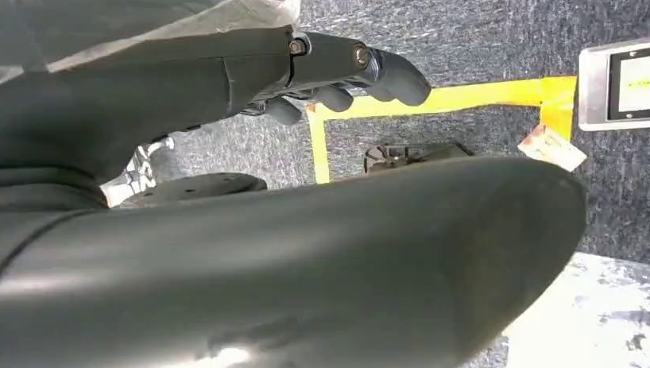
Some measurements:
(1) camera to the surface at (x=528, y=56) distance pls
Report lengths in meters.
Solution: Approximately 0.528m.
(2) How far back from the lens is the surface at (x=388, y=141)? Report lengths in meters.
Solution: Approximately 0.733m.
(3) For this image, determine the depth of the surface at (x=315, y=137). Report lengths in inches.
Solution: Approximately 34.1in.
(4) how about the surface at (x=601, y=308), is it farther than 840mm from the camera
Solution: No.
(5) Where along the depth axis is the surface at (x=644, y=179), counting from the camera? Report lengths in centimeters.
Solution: Approximately 47.4cm.
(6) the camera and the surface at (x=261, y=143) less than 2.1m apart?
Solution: Yes.
